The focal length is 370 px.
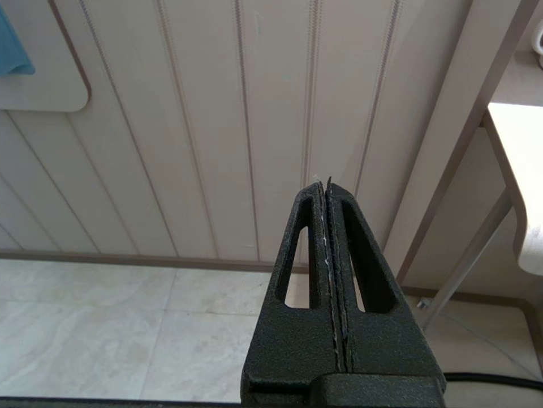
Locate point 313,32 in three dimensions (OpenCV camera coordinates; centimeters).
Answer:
(6.3, -26.8, 58.1)

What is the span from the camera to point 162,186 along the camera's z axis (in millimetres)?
886

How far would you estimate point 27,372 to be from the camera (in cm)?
97.7

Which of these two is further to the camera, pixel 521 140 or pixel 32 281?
pixel 32 281

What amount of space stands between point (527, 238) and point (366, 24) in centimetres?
39.2

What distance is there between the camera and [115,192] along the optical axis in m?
0.921

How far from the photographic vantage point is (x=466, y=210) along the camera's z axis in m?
0.795

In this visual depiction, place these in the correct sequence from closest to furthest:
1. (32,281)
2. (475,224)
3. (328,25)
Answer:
(328,25), (475,224), (32,281)

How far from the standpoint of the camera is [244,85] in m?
0.666

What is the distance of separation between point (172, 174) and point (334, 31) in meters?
0.468

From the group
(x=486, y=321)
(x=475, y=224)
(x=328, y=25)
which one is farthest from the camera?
(x=486, y=321)

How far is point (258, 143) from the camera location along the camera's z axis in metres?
0.761

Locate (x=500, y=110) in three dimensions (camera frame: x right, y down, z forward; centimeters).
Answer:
(27.5, -11.4, 43.9)

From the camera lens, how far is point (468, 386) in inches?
35.55

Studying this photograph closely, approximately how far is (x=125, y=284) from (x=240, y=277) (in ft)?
1.108

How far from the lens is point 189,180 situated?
863 mm

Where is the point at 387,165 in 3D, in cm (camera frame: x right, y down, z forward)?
(23.7, -8.2, 76.6)

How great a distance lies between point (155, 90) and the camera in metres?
0.694

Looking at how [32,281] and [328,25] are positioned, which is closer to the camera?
[328,25]

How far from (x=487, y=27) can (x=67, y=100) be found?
0.700 metres

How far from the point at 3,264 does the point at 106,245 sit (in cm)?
38.8

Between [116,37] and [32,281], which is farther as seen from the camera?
[32,281]

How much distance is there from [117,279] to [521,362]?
3.721ft
